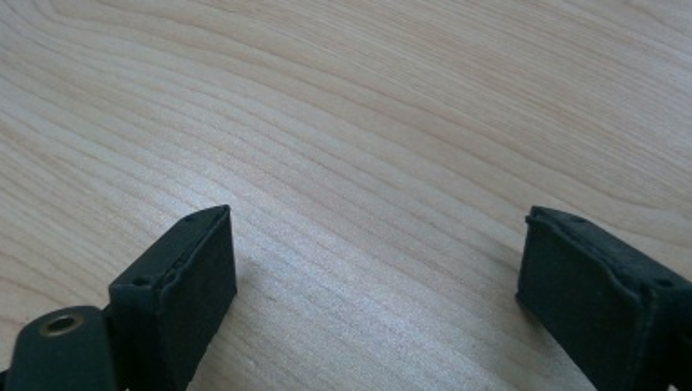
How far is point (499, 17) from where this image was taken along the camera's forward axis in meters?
0.159

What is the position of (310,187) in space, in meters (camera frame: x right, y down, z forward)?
(-0.011, -0.002, 0.119)

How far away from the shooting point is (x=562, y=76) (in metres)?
0.142

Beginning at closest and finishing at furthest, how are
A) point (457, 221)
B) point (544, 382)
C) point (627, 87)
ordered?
point (544, 382) < point (457, 221) < point (627, 87)

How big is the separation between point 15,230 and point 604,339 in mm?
147

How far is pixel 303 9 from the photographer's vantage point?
6.34 inches

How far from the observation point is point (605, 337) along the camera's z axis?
0.064 meters

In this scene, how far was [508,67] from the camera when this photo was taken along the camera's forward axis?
14.4 centimetres

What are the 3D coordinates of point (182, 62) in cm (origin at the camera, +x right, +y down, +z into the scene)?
(-6.1, -4.9, 14.6)

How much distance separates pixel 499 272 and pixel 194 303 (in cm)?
7.7

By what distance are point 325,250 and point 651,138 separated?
111mm

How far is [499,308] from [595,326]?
35mm

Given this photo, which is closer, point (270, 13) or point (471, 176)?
point (471, 176)

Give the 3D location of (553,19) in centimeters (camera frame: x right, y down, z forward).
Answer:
(8.3, -7.0, 15.8)

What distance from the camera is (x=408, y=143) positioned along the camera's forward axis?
0.416 ft

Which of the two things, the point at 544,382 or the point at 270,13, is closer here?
the point at 544,382

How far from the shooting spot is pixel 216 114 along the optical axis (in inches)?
5.24

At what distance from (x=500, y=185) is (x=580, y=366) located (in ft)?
0.195

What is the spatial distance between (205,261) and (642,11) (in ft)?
0.624

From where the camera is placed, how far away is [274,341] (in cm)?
9.7

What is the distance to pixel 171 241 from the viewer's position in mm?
71

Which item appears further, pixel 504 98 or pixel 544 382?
pixel 504 98

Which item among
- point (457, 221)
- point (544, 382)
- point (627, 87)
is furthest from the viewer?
point (627, 87)
